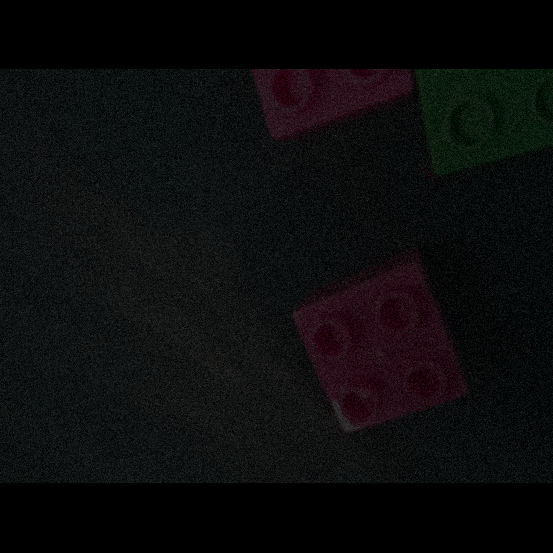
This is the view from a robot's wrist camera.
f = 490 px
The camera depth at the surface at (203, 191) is 5.4 inches.
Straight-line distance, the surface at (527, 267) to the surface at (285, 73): 2.9 inches.
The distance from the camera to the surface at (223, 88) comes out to 5.1 inches.
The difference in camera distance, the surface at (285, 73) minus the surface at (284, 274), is -1.1 inches.
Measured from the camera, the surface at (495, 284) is 4.9 inches away.
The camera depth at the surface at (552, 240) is 4.7 inches.
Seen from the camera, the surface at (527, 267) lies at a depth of 4.8 inches.
